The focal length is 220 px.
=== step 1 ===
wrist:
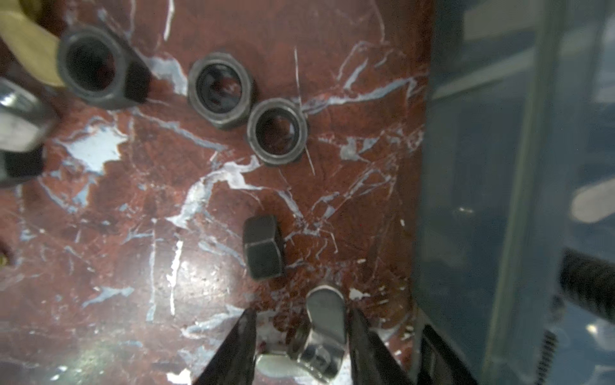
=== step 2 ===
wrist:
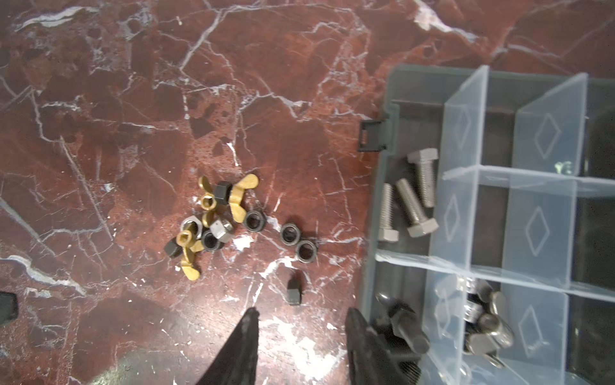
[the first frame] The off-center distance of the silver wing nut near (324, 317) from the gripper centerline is 0.9cm right.
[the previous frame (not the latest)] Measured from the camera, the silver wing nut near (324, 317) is 8.8cm away.
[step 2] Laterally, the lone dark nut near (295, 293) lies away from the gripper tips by 0.7cm left.
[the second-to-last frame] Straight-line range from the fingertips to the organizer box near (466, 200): 7.5cm.
